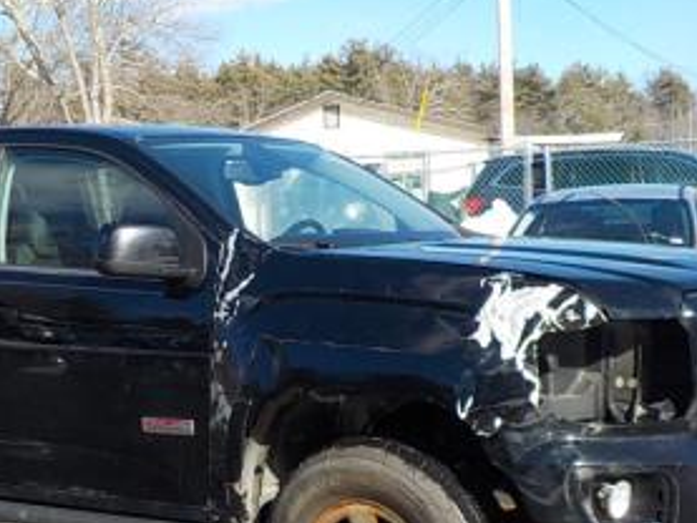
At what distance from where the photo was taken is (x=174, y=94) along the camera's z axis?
4954 cm

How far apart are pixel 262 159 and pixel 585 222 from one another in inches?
298

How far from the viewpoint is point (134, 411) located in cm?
497

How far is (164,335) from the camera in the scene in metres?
4.90

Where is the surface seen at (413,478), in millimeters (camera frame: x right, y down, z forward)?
(209, 705, 4516)

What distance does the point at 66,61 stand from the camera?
47123 millimetres

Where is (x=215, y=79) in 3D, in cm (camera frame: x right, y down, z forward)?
(-720, -984, 7471)

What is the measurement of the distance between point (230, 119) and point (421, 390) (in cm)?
6658

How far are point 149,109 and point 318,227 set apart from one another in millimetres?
44570

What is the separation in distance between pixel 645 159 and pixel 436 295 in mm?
16900

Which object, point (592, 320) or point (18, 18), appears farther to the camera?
point (18, 18)

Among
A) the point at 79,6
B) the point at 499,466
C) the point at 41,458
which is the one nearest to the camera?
the point at 499,466

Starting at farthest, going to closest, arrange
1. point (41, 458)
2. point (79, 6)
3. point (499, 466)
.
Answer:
point (79, 6) → point (41, 458) → point (499, 466)

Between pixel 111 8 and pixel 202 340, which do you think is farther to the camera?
pixel 111 8

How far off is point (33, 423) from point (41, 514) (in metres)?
0.36

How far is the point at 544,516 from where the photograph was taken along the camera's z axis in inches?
170

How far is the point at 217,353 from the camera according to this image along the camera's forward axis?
480cm

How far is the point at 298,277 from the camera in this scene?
4718 millimetres

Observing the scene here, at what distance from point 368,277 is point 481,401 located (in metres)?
0.56

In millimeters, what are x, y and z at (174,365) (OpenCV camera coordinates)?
(-616, 371, 4886)

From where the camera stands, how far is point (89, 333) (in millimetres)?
5044

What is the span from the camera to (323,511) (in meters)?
4.70

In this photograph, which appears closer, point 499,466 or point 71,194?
point 499,466
